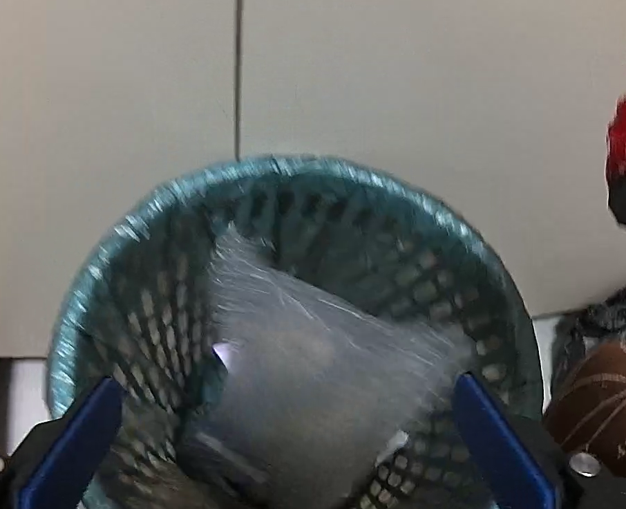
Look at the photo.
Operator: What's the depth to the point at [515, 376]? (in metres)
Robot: Approximately 0.23 metres.
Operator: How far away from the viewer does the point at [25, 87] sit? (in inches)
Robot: Close to 8 inches.
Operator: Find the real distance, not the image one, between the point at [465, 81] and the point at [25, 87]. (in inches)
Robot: Estimated: 11 inches.
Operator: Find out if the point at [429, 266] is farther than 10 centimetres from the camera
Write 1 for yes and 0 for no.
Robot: 1
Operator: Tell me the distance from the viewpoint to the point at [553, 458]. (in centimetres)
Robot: It's roughly 7 centimetres from the lens.
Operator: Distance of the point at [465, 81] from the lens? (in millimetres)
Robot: Approximately 242 millimetres.
